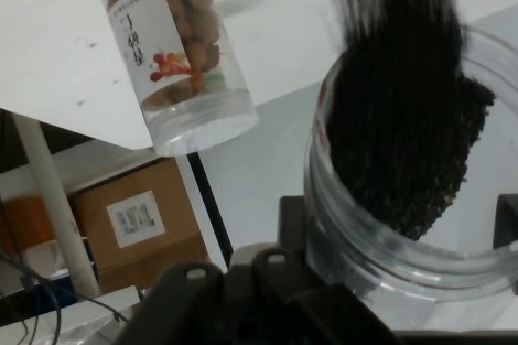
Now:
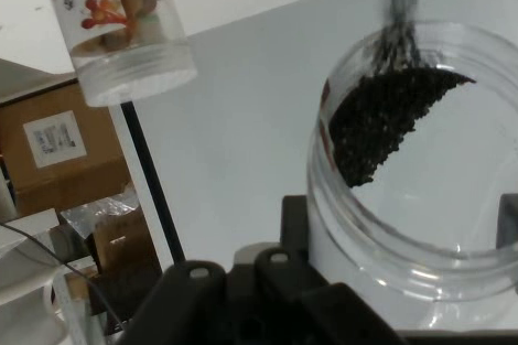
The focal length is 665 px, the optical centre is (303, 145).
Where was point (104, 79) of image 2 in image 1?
[171, 127]
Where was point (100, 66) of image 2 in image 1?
[168, 115]
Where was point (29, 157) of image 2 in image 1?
[112, 237]
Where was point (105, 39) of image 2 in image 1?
[172, 92]
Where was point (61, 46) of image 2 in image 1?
[138, 119]
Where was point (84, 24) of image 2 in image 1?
[152, 77]
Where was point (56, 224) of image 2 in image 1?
[137, 301]
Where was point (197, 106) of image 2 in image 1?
[268, 176]
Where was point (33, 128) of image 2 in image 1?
[116, 209]
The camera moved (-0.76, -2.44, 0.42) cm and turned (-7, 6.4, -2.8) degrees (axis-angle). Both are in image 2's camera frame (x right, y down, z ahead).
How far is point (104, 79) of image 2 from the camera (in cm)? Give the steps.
Match in image 1: (171, 127)
Lens distortion: small
Corrected for the turn = (171, 127) rotated by (7, -6.4, 2.8) degrees = (93, 35)
Shift in y = 35 - 79 = -44 px
Pixels from centre = 35 - 145 = -110 px
Depth = (focal length * move down - pixels from centre * move ahead) / shift = (665 * (-2.44) - (-110) * 0.42) / (-44) = (-1622.6 - (-46.2)) / (-44) = -1576.4 / (-44) = 35.8 cm
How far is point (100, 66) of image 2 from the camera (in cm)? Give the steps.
Match in image 1: (168, 115)
Lens distortion: small
Corrected for the turn = (168, 115) rotated by (7, -6.4, 2.8) degrees = (90, 22)
Shift in y = 22 - 66 = -44 px
Pixels from centre = 22 - 145 = -123 px
Depth = (focal length * move down - pixels from centre * move ahead) / shift = (665 * (-2.44) - (-123) * 0.42) / (-44) = (-1622.6 - (-51.66)) / (-44) = -1570.94 / (-44) = 35.7 cm
